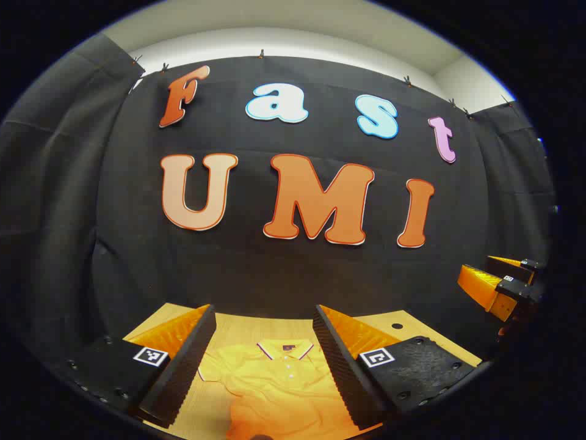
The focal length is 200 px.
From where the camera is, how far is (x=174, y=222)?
0.613m

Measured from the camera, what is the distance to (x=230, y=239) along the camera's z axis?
0.660 meters

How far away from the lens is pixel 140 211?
0.573 m

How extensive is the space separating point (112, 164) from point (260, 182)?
65.4 cm

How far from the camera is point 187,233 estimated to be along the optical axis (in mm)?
637

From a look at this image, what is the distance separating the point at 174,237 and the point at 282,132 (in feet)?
1.949

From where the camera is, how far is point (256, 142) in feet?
2.057

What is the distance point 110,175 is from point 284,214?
745mm

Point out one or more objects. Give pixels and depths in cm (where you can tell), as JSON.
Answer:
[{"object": "black cloth wall", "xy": [301, 275], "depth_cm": 69.5}, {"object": "wooden table", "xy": [240, 327], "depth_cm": 59.8}, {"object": "yellow polo shirt", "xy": [276, 382]}]

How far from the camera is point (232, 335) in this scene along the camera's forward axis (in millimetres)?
532

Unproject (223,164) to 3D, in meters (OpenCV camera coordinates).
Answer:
(-0.233, -0.222, 0.617)

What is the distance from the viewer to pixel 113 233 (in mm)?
521

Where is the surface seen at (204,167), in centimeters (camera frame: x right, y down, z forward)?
(-30.6, -21.6, 61.7)

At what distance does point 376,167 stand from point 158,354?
78.9 cm

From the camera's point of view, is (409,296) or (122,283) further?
(409,296)

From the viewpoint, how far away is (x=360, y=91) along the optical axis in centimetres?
66.3

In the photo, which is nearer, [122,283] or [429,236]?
[122,283]
